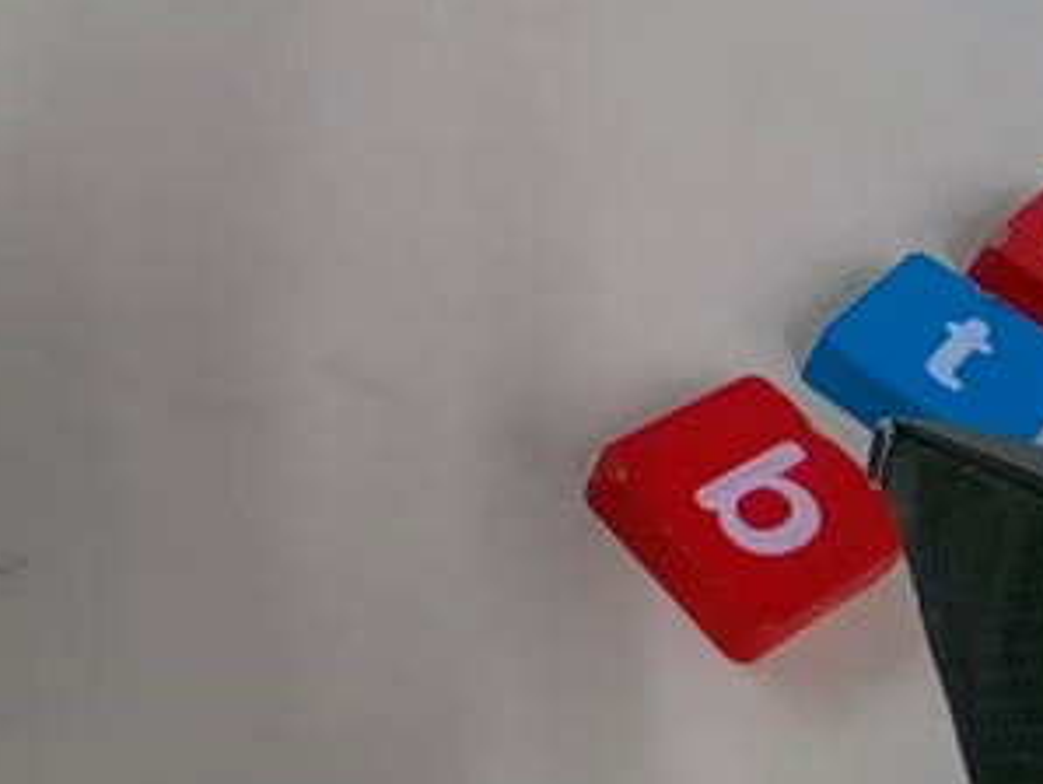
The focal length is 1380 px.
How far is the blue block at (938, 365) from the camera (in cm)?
20.0
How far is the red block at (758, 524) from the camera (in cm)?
18.3
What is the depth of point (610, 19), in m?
0.276
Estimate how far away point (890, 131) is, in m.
0.264
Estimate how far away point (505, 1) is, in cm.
27.5
